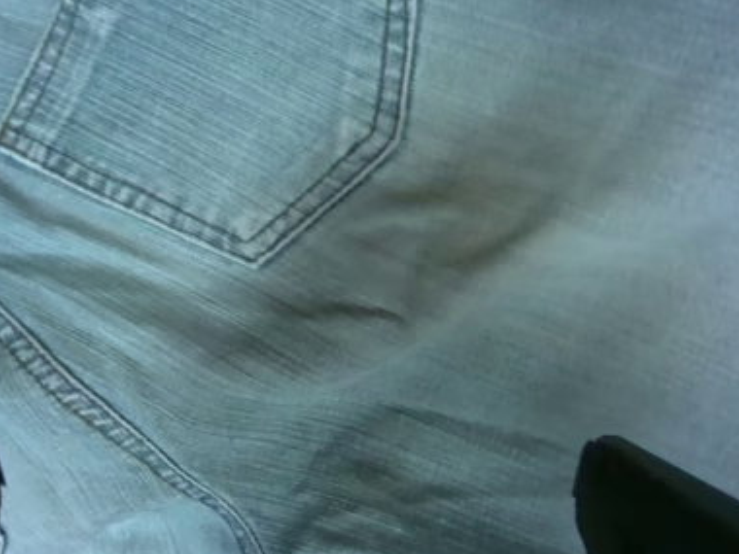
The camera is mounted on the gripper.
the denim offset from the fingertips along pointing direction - 13.3 cm
